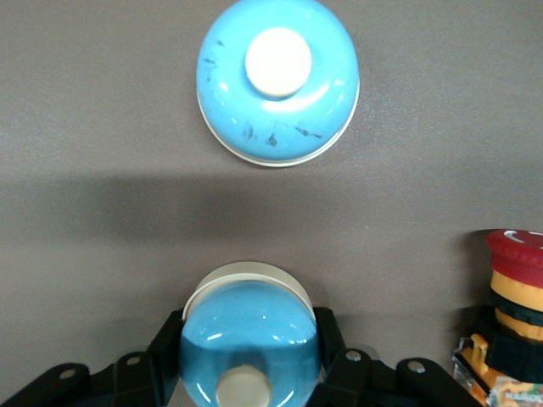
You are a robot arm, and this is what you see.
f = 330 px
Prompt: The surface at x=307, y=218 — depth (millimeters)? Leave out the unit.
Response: 146

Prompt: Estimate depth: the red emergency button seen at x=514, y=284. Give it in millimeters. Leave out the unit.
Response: 123

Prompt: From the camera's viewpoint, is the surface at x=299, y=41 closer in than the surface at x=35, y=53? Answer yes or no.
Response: yes

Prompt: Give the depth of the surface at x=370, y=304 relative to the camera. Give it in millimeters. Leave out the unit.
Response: 150

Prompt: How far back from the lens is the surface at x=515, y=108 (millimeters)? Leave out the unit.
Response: 138

